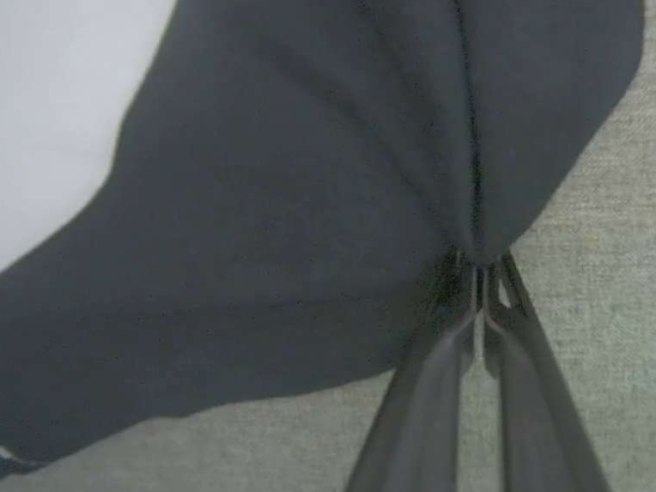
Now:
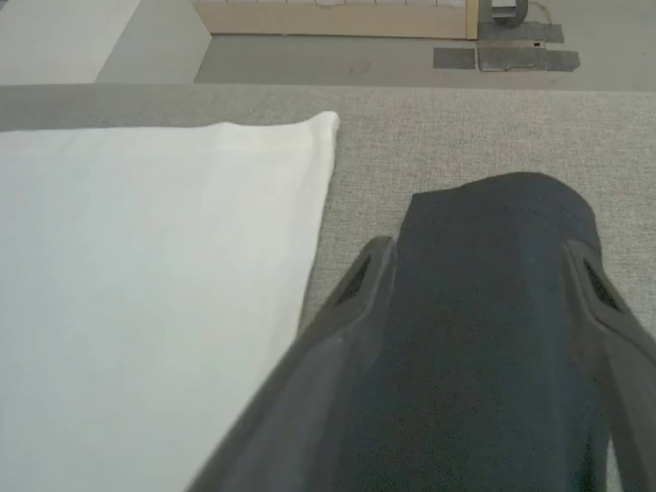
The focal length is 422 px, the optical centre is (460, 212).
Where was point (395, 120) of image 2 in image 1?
out of view
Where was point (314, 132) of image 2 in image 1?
out of view
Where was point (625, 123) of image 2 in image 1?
out of view
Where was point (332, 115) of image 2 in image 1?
out of view
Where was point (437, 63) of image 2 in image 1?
out of view
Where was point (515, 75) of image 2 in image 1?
out of view
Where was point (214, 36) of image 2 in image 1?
out of view
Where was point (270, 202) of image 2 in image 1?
out of view
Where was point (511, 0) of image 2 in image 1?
out of view
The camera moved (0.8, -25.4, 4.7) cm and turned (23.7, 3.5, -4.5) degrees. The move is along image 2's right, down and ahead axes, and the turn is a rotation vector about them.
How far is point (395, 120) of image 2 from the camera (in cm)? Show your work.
In image 1: out of view, so can't triangulate
Depth by eye: about 20.9 cm
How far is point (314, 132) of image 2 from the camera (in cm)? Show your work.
In image 1: out of view, so can't triangulate
Depth by eye: about 19.7 cm
